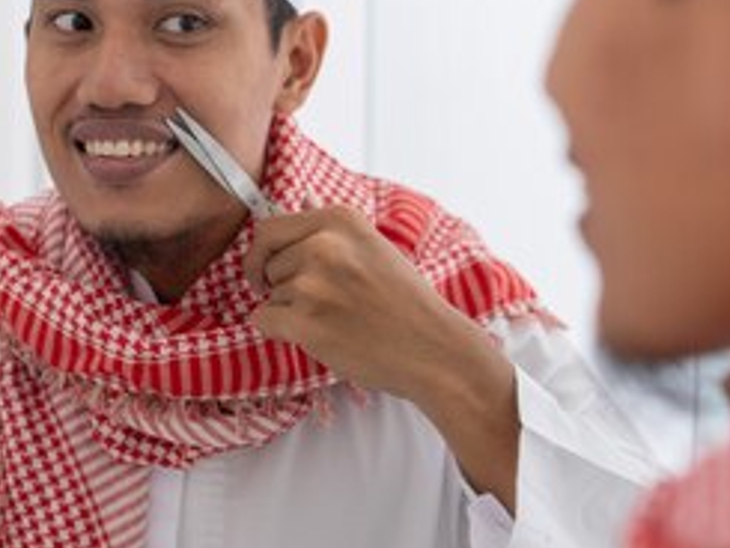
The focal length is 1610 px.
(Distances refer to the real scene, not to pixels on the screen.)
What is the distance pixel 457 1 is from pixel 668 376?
0.29 m

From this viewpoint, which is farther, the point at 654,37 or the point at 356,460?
the point at 356,460

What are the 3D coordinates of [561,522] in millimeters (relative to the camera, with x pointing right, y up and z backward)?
(111, -139, -912)

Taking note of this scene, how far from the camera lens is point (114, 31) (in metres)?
0.92

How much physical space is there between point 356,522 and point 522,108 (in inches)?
11.5

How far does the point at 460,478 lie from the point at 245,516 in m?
0.13

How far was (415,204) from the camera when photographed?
101 cm

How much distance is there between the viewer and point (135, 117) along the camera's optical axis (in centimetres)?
92

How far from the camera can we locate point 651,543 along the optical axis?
0.41 m

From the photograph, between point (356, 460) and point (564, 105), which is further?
point (356, 460)

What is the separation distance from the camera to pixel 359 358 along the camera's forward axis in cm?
89

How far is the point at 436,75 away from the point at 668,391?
254mm

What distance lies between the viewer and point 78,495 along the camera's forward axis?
0.95m

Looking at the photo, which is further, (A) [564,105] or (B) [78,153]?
(B) [78,153]

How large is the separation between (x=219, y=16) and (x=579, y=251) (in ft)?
0.96

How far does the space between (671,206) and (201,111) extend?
533mm

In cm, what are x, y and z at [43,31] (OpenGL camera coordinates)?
(-19, 14, -95)

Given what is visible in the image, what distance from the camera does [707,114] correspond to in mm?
410

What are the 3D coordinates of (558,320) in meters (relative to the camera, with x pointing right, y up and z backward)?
(0.12, -0.03, -1.03)

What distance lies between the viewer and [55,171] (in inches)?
37.6

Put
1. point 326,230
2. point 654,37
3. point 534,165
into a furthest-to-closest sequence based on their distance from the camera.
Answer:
point 534,165, point 326,230, point 654,37

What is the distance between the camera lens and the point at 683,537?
1.23ft

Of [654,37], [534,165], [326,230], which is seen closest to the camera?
[654,37]
